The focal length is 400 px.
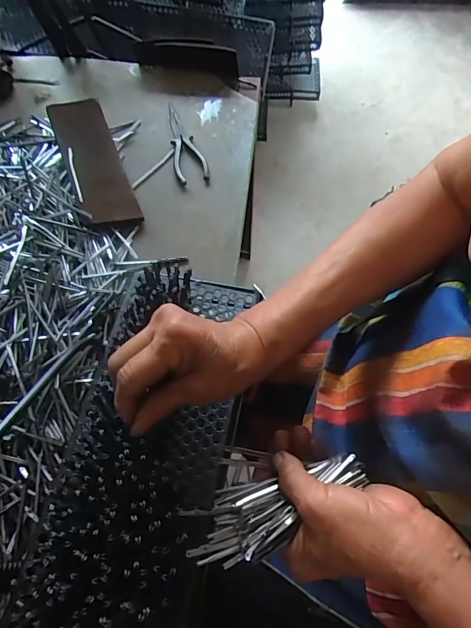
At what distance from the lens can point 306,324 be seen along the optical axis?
312 mm

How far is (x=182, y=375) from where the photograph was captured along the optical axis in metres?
0.278

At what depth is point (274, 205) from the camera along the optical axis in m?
1.234

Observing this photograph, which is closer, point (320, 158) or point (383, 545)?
point (383, 545)

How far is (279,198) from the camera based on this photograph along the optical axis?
124.5cm

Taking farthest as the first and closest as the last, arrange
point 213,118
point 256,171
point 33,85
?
1. point 256,171
2. point 33,85
3. point 213,118

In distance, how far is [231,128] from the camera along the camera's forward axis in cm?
66.9

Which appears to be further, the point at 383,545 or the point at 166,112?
the point at 166,112

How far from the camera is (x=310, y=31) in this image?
1.209m

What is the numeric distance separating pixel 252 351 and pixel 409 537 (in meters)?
0.151

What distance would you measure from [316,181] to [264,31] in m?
0.513

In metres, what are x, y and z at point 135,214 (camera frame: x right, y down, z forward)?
(-0.144, -0.143, 0.585)

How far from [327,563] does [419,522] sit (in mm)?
64

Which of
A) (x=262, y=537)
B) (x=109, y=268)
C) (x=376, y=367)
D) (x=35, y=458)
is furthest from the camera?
(x=109, y=268)

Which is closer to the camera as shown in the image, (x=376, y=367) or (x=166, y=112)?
(x=376, y=367)

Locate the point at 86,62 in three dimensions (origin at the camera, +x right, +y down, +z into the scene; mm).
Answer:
(-277, -468, 753)

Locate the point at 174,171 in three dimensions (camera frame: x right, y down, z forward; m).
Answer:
(-0.093, -0.219, 0.624)

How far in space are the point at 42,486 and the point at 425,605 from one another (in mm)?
347

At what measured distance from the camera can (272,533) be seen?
274mm

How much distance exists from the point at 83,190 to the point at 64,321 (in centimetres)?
21.4

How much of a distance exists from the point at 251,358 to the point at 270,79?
132.1 cm

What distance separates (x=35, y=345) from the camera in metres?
0.468

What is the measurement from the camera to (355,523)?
0.823 ft
